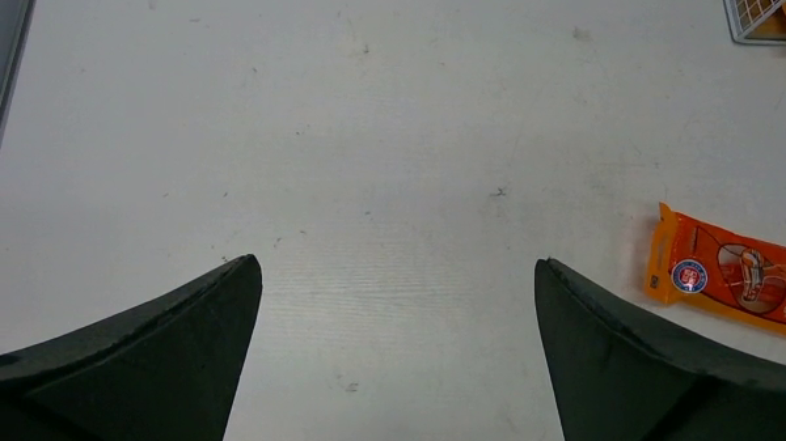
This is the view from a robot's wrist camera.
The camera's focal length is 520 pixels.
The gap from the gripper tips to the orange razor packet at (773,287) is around 36.1 cm.
